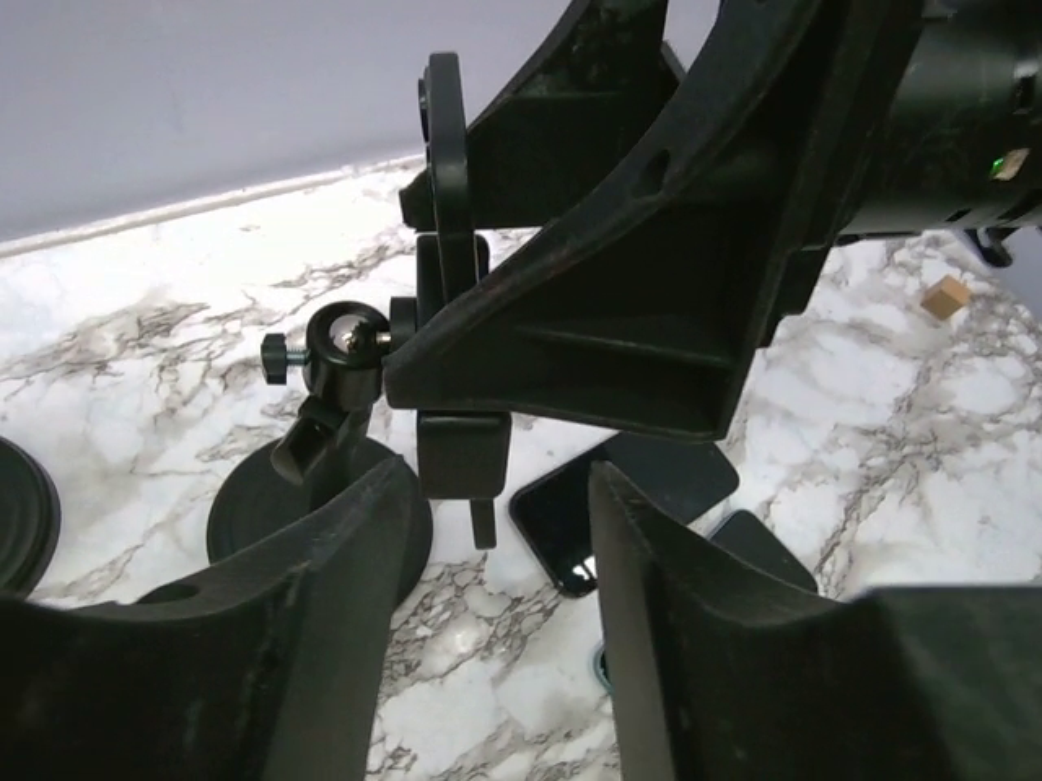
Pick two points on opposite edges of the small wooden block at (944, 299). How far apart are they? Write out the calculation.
Actual size ~ 3.3 cm
Opposite edges: (932, 312), (961, 284)
Size in the image = sqrt((961 - 932)**2 + (312 - 284)**2) = 40 px
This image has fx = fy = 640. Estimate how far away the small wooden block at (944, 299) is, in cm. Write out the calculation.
Depth = focal length * actual size / size in the image = 640 * 3.3 / 40 = 52.8 cm
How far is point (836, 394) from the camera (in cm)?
48.9
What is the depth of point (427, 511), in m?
0.354
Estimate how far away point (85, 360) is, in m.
0.352
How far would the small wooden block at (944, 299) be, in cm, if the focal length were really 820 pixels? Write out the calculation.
Depth = focal length * actual size / size in the image = 820 * 3.3 / 40 = 67.7 cm
